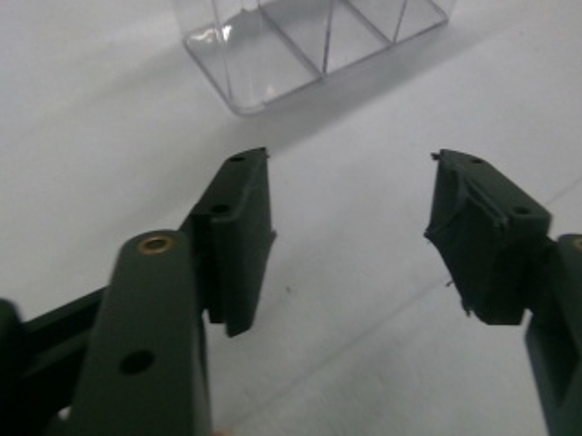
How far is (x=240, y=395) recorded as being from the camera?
0.121m

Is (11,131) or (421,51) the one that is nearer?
(11,131)

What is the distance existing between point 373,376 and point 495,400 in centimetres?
3.9

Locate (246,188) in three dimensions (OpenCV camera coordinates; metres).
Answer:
(-0.010, -0.007, 0.092)

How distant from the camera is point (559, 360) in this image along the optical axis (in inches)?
2.60

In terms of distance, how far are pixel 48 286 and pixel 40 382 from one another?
0.080 m

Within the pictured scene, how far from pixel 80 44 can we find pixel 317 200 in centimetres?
13.2

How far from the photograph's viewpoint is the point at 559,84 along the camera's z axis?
0.584 feet

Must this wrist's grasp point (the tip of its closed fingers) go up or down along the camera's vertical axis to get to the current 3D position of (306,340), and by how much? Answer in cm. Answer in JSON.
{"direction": "down", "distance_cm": 4.4}

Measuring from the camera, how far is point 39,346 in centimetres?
7.1

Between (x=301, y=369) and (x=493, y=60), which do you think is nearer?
(x=301, y=369)

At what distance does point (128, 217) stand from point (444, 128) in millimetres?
132

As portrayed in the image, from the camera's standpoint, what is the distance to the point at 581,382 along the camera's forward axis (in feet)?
0.184

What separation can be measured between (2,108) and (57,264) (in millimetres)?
77

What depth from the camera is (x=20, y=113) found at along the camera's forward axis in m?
0.168

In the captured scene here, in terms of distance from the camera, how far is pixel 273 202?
150 mm

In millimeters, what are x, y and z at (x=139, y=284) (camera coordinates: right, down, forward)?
(-26, 11, 70)

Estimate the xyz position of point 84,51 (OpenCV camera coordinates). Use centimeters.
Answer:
(-9.2, -7.4, 18.4)

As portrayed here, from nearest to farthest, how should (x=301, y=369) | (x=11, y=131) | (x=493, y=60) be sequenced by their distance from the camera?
(x=301, y=369) < (x=11, y=131) < (x=493, y=60)

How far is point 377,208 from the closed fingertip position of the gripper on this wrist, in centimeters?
4.6

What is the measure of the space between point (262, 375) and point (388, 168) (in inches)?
3.57

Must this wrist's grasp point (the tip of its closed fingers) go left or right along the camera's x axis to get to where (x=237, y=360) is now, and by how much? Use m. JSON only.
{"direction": "left", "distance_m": 0.031}

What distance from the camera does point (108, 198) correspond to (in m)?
0.150

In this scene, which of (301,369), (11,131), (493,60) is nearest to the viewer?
(301,369)

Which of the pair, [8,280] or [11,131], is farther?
[11,131]

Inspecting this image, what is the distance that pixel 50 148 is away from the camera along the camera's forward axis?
16.0cm

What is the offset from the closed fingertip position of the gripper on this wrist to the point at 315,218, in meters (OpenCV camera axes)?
(-0.005, 0.005, 0.040)
